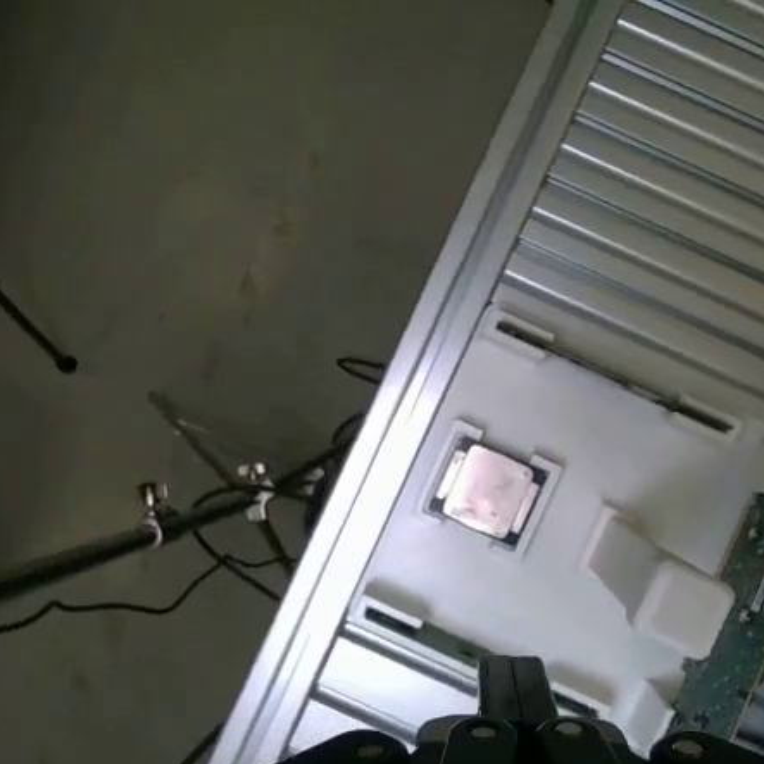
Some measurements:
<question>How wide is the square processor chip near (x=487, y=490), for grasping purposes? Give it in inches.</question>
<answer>2.0 inches.</answer>
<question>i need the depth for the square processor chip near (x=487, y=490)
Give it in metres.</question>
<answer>0.366 metres.</answer>
